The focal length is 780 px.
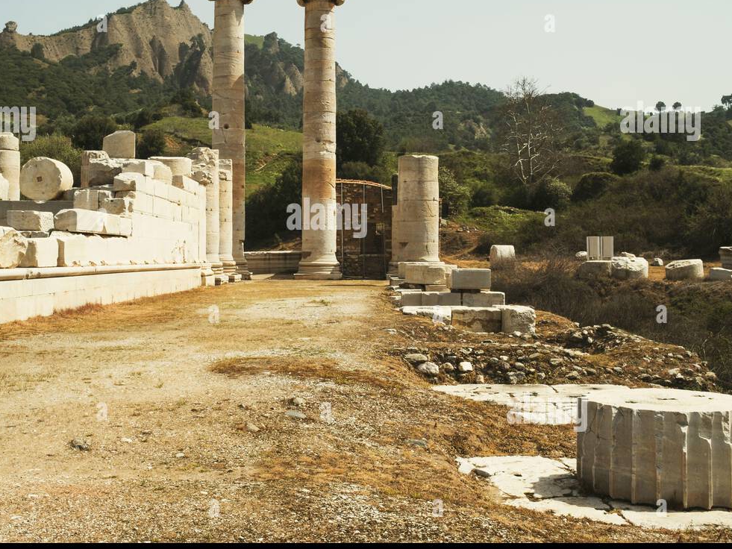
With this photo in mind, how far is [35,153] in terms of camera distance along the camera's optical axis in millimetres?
39015

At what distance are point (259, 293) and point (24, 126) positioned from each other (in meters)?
45.1

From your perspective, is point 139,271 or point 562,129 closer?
point 139,271

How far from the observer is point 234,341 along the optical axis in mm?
9092

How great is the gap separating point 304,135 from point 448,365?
1839cm

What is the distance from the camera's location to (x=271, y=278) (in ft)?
89.6

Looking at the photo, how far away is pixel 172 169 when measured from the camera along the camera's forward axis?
60.7ft

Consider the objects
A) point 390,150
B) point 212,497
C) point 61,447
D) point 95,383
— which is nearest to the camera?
point 212,497

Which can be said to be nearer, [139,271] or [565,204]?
[139,271]

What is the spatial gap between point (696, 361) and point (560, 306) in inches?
356

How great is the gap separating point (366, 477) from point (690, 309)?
16005 millimetres

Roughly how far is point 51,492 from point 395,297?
12599 mm

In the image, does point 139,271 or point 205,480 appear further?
point 139,271

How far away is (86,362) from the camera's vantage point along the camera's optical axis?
723cm

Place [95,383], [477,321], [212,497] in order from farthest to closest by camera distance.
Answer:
[477,321]
[95,383]
[212,497]

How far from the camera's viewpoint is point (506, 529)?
3828 millimetres

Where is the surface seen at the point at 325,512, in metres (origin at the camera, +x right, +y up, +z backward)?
(-0.19, -1.10, -3.65)

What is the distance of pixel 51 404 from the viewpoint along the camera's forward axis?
5497mm

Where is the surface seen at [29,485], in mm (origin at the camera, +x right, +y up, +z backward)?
(-1663, -1042, -3821)

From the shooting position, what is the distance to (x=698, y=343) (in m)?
14.5

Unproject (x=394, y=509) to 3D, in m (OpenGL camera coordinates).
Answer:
(0.14, -1.14, -3.85)

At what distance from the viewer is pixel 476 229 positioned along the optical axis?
1462 inches

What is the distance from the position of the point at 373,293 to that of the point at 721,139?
5075 cm
